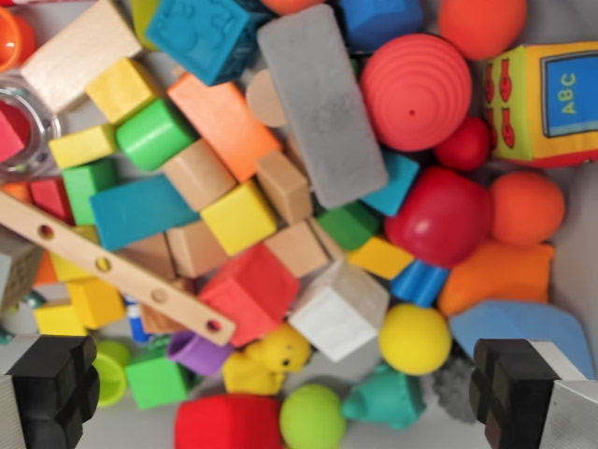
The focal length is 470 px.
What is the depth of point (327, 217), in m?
0.39
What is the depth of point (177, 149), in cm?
37.6
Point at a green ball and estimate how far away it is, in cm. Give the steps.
Position in the image: (312, 421)
Edges: (280, 416), (342, 416)
Size in pixels = 342 - 280 = 62 px
Actual size ≈ 5.7 cm
Distance from the camera = focal length · actual size / size in pixels = 470 · 5.7 / 62 = 43.2 cm
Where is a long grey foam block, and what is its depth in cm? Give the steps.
Position in the image: (302, 46)
Edges: (289, 119), (359, 93)
Size in pixels = √((359 - 289)² + (119 - 93)²) = 75 px
Actual size ≈ 5.1 cm
Distance from the camera = focal length · actual size / size in pixels = 470 · 5.1 / 75 = 32.0 cm
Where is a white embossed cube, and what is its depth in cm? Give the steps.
Position in the image: (339, 311)
Edges: (312, 343), (372, 278)
Size in pixels = √((372 - 312)² + (343 - 278)²) = 88 px
Actual size ≈ 7.6 cm
Distance from the camera = focal length · actual size / size in pixels = 470 · 7.6 / 88 = 40.6 cm
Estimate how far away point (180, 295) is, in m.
0.38
